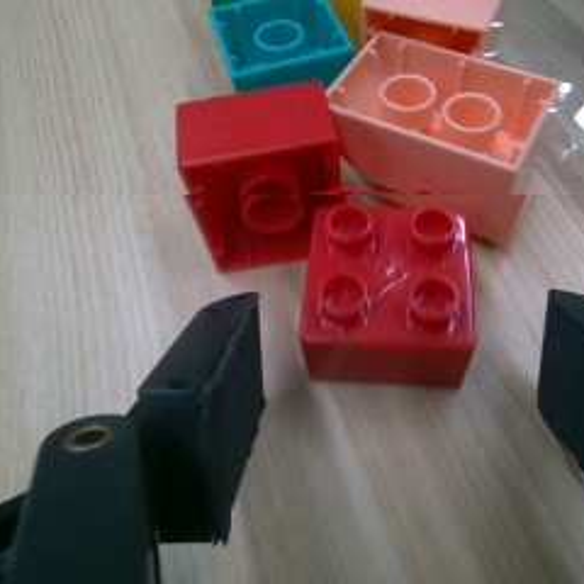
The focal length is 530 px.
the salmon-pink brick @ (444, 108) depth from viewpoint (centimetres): 11.6
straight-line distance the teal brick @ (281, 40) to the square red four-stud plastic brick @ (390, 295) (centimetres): 8.3
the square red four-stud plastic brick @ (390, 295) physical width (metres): 0.030
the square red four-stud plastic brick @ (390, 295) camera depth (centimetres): 9.7
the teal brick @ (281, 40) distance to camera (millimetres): 138
